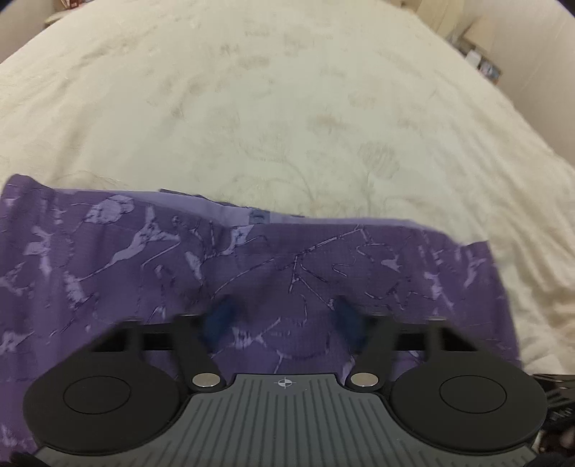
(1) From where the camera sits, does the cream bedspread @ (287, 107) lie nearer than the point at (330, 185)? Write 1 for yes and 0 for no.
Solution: 0
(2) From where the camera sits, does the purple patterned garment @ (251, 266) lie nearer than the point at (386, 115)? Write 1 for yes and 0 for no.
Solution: 1
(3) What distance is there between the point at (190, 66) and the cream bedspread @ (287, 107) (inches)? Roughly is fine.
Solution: The estimated distance from the cream bedspread @ (287, 107) to the point at (190, 66) is 6in.
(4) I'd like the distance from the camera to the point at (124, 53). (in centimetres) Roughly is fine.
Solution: In this image, the depth of the point at (124, 53) is roughly 28cm.
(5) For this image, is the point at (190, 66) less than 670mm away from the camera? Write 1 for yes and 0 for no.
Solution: 1
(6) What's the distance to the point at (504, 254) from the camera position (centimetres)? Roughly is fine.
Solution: Along the camera's viewing axis, the point at (504, 254) is 25cm out.
